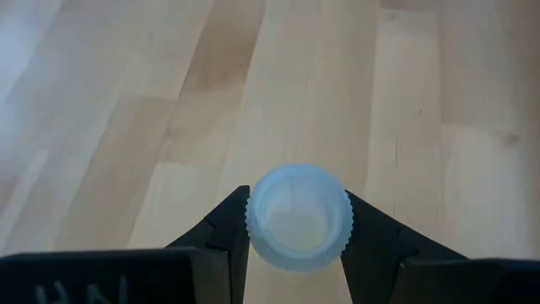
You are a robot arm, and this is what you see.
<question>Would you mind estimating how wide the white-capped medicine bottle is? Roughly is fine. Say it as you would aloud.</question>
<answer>three centimetres</answer>
